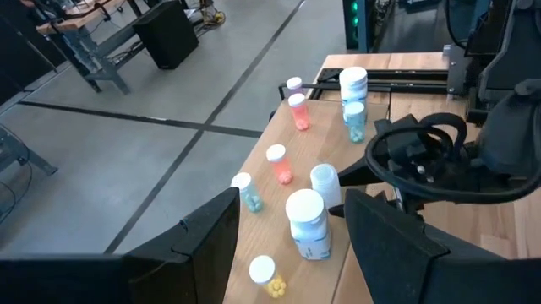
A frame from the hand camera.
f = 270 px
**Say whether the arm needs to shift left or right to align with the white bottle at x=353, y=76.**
right

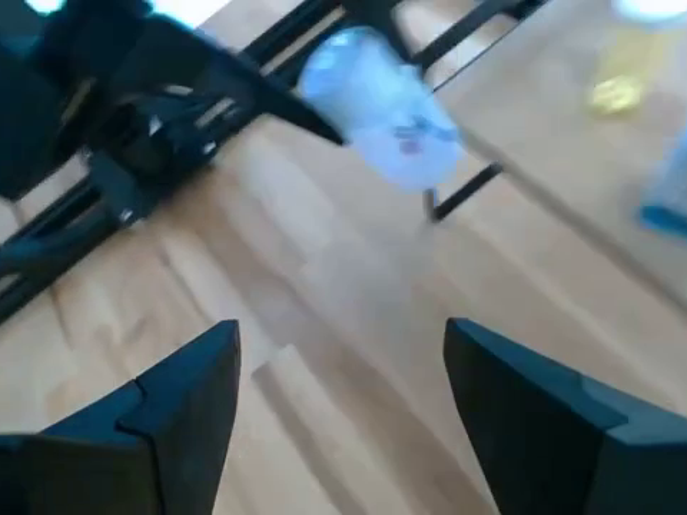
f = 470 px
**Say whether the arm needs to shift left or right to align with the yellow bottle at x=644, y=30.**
right

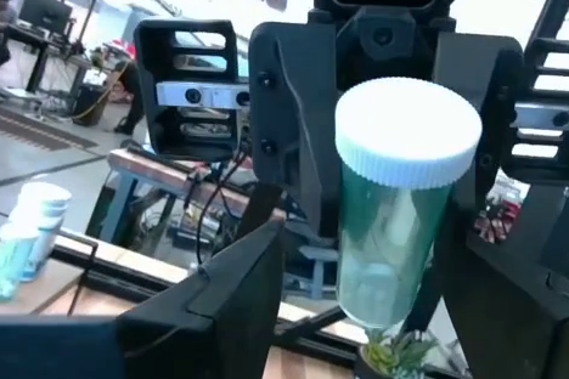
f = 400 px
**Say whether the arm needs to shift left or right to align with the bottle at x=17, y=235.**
left

